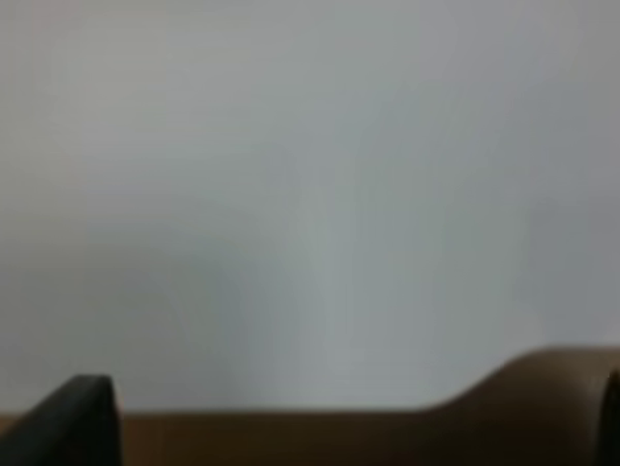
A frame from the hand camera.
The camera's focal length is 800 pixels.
Input: What's the range from the camera to the surface at (569, 267)? Spell it out.
Output: Thirty-four centimetres.
Input: the depth at the surface at (136, 398)? Spell it out.
Output: Thirty-three centimetres.
Input: dist the surface at (569, 267) to the surface at (218, 267)? Spell it out.
Output: Fifteen centimetres.
Input: what is distance of the surface at (335, 317) to the camera
Spell it out.
Output: Thirty-three centimetres.
